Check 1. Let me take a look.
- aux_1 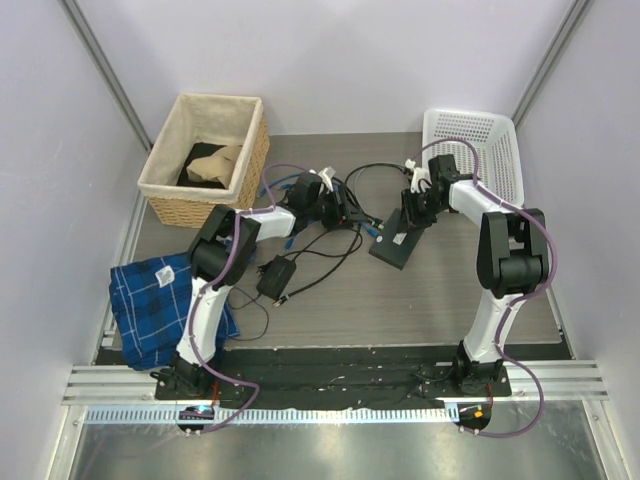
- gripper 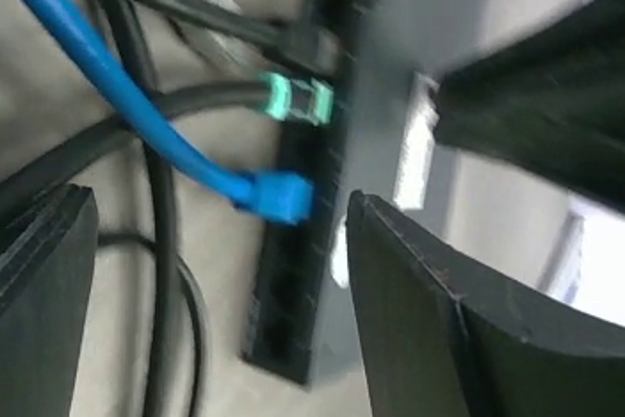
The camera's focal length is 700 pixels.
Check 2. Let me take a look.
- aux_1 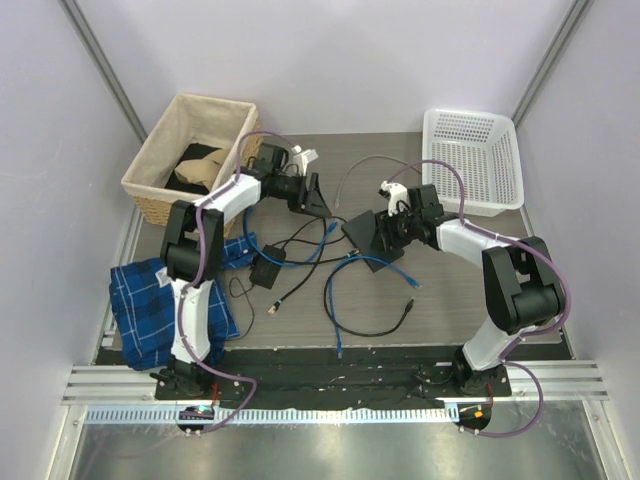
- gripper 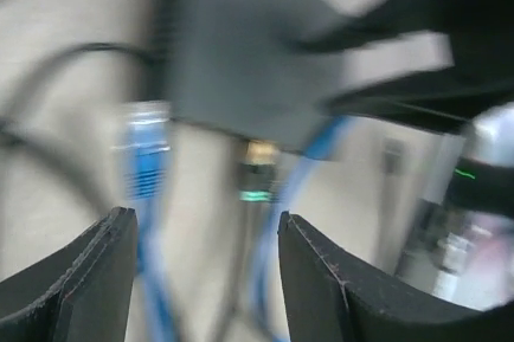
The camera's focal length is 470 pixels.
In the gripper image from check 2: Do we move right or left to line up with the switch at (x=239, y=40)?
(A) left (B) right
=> B
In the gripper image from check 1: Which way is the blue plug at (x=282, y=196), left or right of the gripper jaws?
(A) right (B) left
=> A
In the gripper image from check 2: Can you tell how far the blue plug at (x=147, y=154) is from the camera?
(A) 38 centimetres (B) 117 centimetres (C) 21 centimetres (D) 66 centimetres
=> C
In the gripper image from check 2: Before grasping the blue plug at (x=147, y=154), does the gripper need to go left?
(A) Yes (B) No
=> A
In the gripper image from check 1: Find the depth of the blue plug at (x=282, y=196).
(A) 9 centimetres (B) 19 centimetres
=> B
